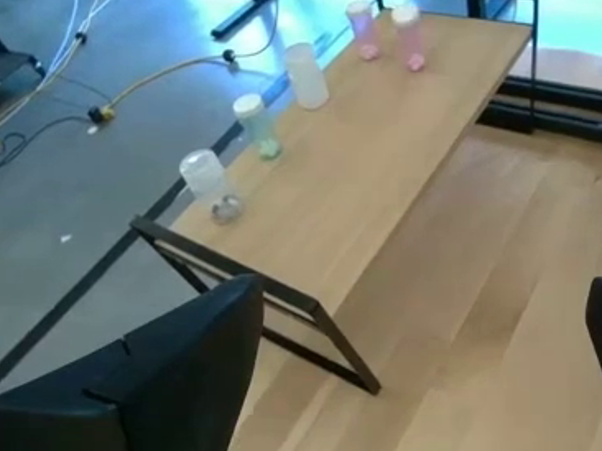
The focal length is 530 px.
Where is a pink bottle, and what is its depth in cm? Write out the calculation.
Position in the image: (359, 10)
Endpoints: (356, 3), (372, 58)
Size in pixels = sqrt((372 - 356)^2 + (58 - 3)^2) = 57 px
Physical size: about 6.1 cm
Depth = focal length * physical size / size in pixels = 530 * 6.1 / 57 = 56.7 cm
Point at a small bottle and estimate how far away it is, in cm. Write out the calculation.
Position in the image: (249, 109)
Endpoints: (243, 95), (274, 157)
Size in pixels = sqrt((274 - 243)^2 + (157 - 95)^2) = 69 px
Physical size: about 6.6 cm
Depth = focal length * physical size / size in pixels = 530 * 6.6 / 69 = 50.7 cm
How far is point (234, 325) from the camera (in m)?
0.093
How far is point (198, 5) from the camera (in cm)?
322.2
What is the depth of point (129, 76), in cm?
281.7
